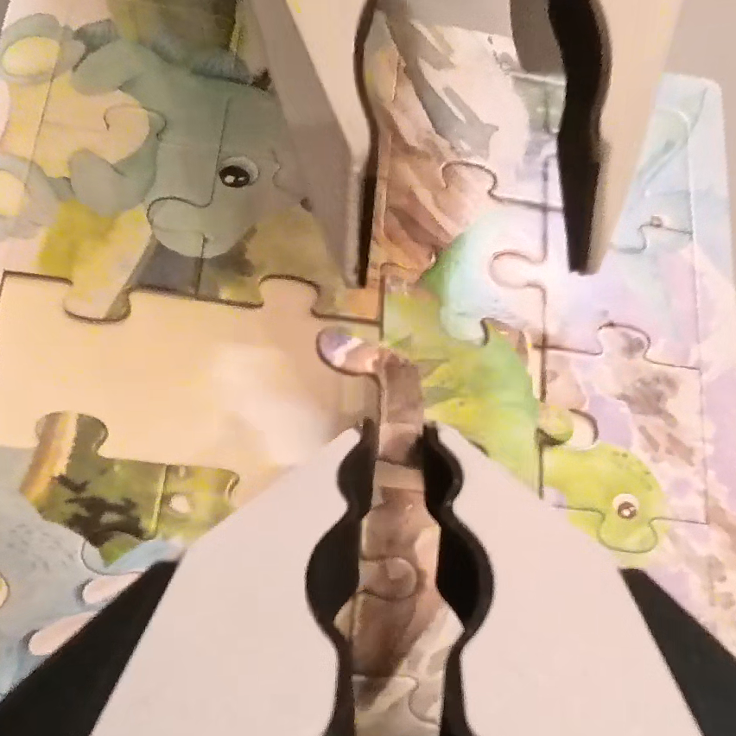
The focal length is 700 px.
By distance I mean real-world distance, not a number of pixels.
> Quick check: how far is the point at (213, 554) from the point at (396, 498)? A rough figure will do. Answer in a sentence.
It's about 3 inches.
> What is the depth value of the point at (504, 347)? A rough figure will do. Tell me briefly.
Maybe 8 inches.
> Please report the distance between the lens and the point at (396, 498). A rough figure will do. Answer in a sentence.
I'd estimate 7 inches.
